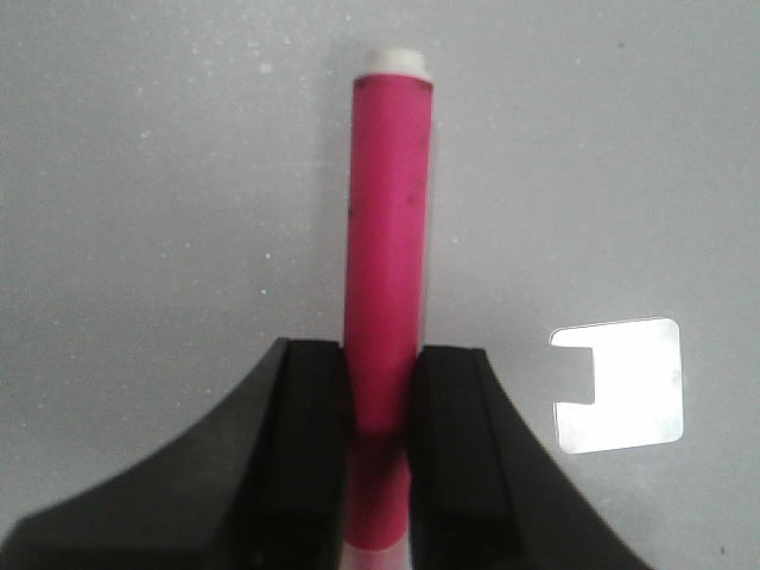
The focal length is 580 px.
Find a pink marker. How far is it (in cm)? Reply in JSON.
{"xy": [394, 92], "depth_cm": 9.8}
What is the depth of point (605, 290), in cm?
13.2
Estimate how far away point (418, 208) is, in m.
0.10
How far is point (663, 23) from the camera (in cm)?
12.2
